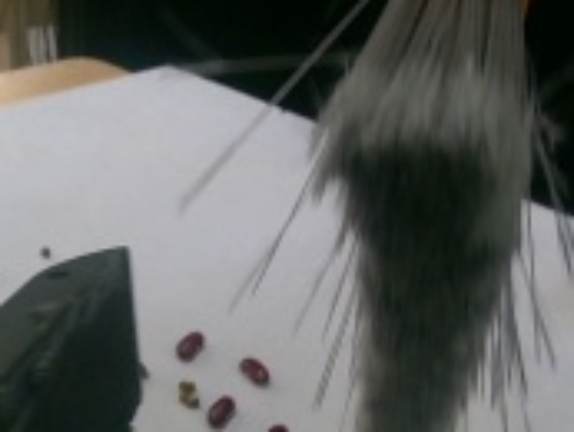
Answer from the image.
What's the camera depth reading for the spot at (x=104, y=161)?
0.473 m
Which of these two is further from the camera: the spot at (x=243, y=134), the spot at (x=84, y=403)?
the spot at (x=243, y=134)
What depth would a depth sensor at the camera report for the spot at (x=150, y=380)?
0.297 m
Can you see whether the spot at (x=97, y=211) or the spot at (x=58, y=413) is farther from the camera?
the spot at (x=97, y=211)
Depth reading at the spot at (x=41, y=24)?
1.815 m
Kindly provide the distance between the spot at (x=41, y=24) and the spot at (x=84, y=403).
1.881 m
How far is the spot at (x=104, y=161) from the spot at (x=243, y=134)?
0.114 m
